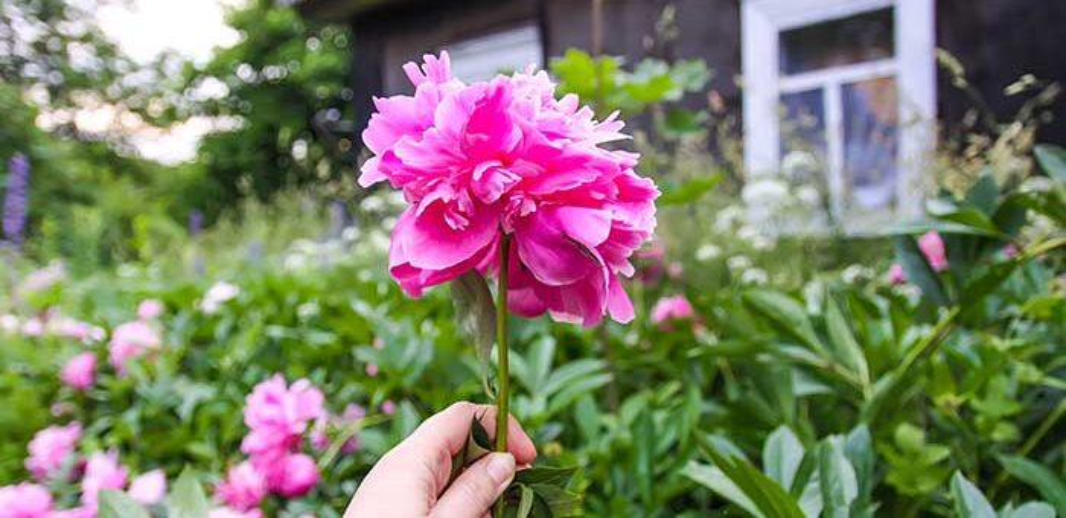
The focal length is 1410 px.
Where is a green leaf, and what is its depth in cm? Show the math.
Location: (475, 317)
Endpoints: (468, 271), (491, 395)
Apparent span = √((491 − 468)² + (395 − 271)²) = 126 px
Physical span ≈ 6.1 cm
Depth = focal length × physical span / apparent span = 1410 × 6.1 / 126 = 68.3 cm
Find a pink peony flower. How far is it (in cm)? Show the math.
Location: (509, 191)
Endpoints: (375, 102), (631, 264)
Apparent span = √((631 − 375)² + (264 − 102)²) = 303 px
Physical span ≈ 14.2 cm
Depth = focal length × physical span / apparent span = 1410 × 14.2 / 303 = 66.1 cm
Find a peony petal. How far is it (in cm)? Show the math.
Location: (446, 238)
Endpoints: (402, 246), (498, 226)
Apparent span = √((498 − 402)² + (246 − 226)²) = 98 px
Physical span ≈ 4.6 cm
Depth = focal length × physical span / apparent span = 1410 × 4.6 / 98 = 66.2 cm
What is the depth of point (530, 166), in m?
0.66
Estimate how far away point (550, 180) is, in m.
0.66
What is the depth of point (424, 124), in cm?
66.9
